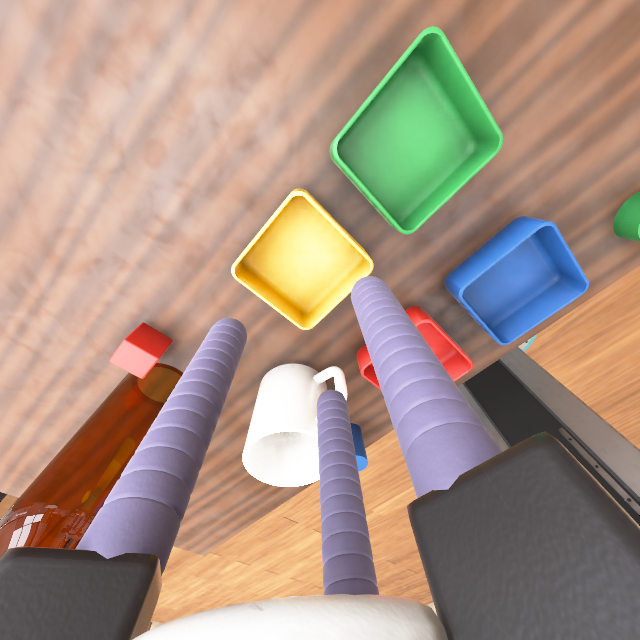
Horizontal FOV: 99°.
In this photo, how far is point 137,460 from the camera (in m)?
0.064

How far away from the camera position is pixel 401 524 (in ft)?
6.605

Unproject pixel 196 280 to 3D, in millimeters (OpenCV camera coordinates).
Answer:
(-120, -38, 265)

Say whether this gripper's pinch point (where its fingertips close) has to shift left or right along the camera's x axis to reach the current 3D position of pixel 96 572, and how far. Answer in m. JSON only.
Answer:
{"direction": "left", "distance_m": 0.033}

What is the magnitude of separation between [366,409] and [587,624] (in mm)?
348

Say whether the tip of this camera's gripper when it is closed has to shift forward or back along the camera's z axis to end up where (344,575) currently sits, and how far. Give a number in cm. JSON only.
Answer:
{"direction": "back", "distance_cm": 5.9}

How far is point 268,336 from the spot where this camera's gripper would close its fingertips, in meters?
0.167

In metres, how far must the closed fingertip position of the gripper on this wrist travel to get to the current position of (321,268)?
0.134

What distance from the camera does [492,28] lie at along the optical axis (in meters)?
0.186

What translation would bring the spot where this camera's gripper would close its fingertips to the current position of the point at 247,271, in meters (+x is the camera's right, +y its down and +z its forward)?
(-0.062, -0.055, 0.110)

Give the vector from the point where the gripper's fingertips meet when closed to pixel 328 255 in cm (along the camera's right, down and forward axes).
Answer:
(1.3, -7.1, 11.4)

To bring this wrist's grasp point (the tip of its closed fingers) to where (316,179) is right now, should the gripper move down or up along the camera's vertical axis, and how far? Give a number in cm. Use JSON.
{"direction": "up", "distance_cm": 12.7}

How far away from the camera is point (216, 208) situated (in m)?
0.234

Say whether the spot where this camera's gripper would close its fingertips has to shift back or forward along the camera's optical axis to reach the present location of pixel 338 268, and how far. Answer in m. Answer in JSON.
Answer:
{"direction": "forward", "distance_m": 0.121}

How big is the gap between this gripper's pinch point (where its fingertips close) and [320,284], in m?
0.136

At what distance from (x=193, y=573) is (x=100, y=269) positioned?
306.8cm

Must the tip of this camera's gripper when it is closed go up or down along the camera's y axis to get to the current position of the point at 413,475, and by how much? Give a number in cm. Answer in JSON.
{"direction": "down", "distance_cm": 1.7}

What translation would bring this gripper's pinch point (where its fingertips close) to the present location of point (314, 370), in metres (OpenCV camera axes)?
(-0.001, 0.048, 0.176)

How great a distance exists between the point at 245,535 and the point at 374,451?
125.6 cm

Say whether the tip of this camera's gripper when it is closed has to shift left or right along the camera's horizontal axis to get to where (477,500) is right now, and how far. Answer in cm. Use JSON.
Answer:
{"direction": "right", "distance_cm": 2.7}
